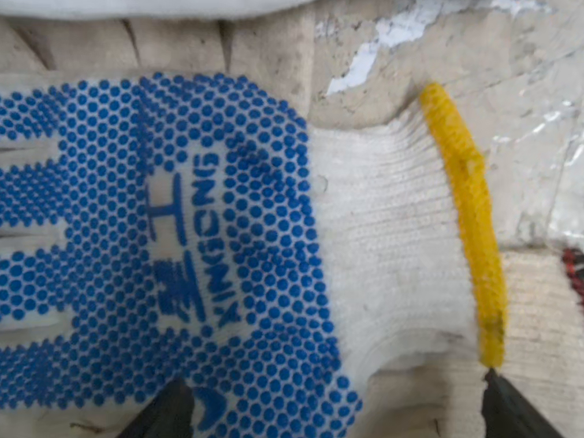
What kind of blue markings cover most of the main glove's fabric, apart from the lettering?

Dots

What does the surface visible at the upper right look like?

Beige, shiny and scuffed

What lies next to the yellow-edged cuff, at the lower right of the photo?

A pale knitted item with dark trim

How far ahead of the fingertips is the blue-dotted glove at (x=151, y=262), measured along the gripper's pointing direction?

0.035 m

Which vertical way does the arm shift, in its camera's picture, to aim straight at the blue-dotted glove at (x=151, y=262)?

up

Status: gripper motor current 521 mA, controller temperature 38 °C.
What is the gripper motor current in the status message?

The gripper motor current is 521 mA.

